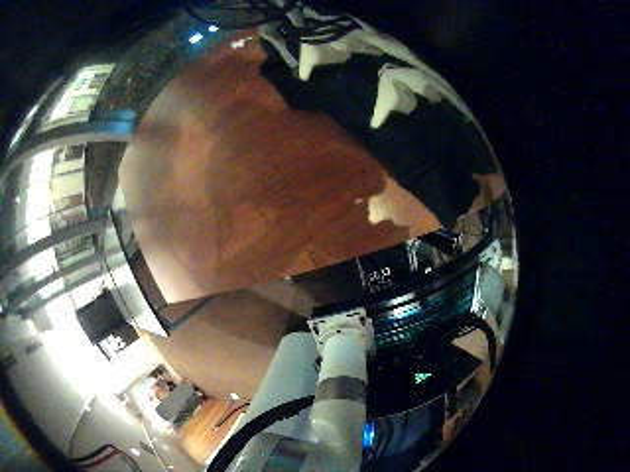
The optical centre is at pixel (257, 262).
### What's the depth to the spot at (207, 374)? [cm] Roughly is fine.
273 centimeters

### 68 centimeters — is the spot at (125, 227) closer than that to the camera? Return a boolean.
False

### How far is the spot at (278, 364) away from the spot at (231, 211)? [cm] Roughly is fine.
102 centimeters

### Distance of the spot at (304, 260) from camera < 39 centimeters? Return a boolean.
True

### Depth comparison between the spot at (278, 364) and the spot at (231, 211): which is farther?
The spot at (278, 364)

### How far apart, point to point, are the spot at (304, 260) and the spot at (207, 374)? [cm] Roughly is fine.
377 centimeters

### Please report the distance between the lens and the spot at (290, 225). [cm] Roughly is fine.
22 centimeters

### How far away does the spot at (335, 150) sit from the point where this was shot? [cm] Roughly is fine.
15 centimeters

